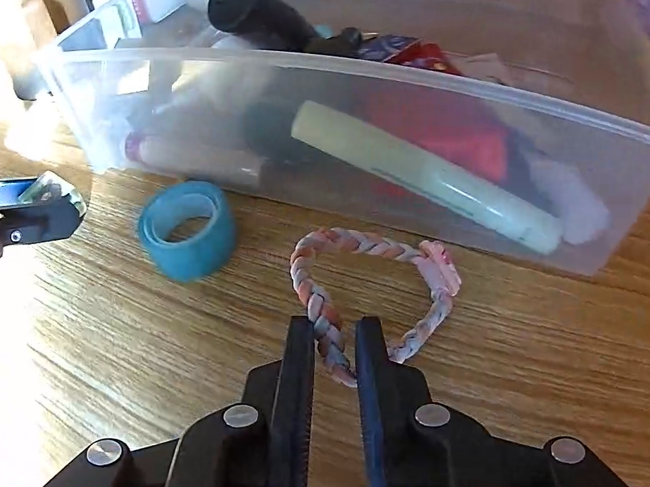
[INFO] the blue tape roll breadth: 0.036 m.
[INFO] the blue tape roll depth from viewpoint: 0.161 m.
